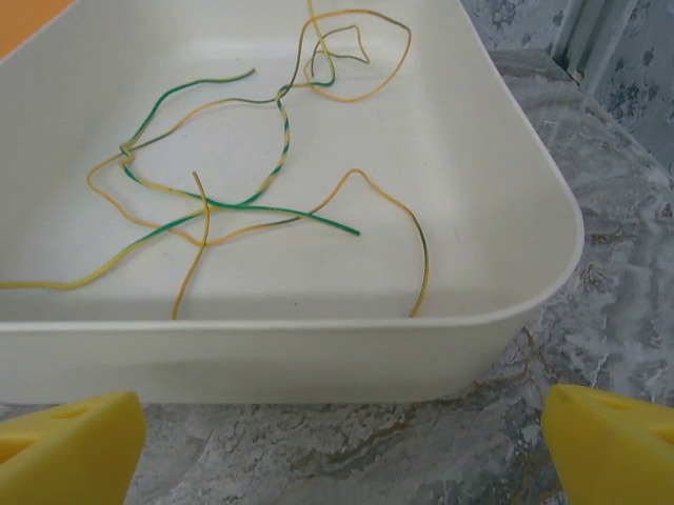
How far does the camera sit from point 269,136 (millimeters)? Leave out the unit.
289
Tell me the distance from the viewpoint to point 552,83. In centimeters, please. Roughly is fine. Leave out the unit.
35
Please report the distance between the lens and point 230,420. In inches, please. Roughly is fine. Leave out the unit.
6
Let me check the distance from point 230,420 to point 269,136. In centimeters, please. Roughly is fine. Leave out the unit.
19
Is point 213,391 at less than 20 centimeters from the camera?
yes
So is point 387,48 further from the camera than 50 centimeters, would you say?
no
